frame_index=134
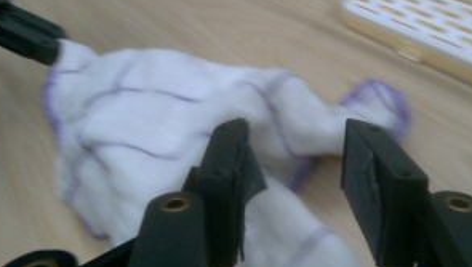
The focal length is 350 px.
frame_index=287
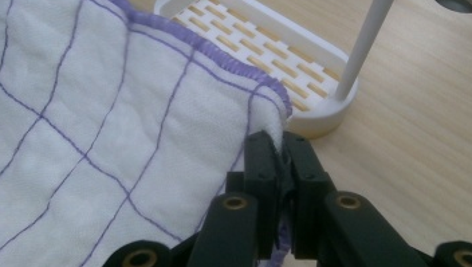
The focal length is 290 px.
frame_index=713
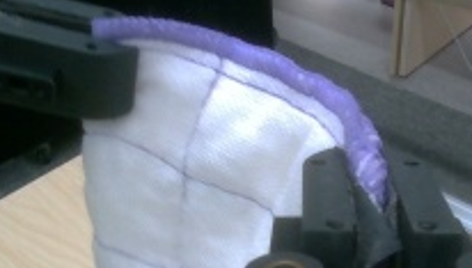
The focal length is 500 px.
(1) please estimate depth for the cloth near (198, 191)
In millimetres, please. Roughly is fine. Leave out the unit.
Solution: 147
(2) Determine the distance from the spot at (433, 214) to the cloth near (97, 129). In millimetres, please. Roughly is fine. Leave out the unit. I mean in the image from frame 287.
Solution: 207
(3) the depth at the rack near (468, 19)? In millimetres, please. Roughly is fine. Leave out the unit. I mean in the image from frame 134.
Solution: 219
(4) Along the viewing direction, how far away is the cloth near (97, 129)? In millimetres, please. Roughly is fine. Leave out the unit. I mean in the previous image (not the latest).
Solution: 183
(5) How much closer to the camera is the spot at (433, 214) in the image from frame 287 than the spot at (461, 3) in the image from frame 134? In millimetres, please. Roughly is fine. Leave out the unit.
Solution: 65
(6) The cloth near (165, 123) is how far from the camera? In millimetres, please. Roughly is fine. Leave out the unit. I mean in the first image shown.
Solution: 155
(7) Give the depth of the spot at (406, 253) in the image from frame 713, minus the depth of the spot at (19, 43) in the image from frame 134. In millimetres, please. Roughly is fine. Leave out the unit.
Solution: -156
